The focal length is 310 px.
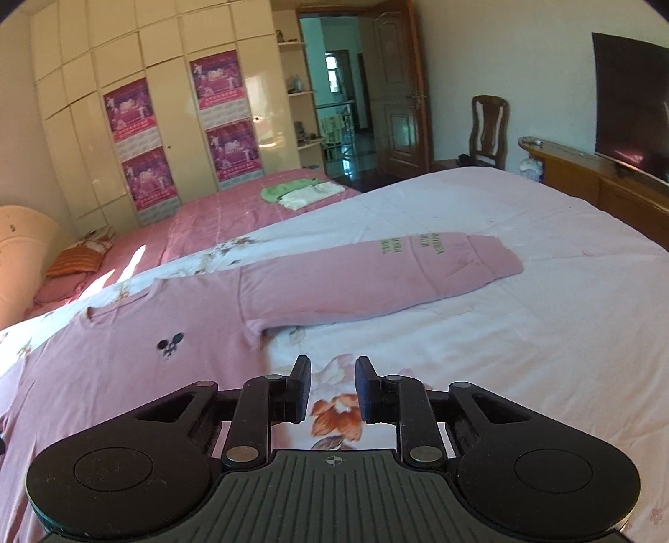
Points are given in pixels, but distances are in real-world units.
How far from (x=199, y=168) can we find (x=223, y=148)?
0.24m

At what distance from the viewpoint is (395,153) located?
116.26 inches

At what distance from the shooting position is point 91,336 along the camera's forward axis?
36.3cm

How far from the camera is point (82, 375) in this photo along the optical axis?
0.29 meters

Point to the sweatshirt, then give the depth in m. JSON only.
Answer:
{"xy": [126, 368], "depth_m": 0.298}

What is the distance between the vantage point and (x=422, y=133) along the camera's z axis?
8.070 ft

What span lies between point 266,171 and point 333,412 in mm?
2370

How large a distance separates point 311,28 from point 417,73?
181.4 cm

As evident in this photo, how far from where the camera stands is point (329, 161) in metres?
2.91

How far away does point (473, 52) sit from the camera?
5.208 ft

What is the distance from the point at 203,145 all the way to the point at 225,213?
1033 millimetres

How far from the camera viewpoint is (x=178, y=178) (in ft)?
6.76

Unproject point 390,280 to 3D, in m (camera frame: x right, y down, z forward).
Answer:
(0.061, -0.013, 0.345)

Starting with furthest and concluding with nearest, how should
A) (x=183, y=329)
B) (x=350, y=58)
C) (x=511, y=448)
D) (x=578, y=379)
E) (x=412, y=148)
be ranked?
(x=350, y=58) → (x=412, y=148) → (x=183, y=329) → (x=578, y=379) → (x=511, y=448)

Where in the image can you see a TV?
[631, 105]

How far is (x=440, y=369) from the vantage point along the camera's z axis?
0.24 metres

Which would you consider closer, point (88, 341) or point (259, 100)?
point (88, 341)

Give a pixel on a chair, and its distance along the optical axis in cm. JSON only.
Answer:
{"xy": [487, 125], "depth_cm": 183.2}

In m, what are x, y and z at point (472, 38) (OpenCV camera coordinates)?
(0.968, -1.789, 1.505)

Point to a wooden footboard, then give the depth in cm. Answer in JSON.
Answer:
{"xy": [594, 184], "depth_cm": 98.1}

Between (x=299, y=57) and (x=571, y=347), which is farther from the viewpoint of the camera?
(x=299, y=57)
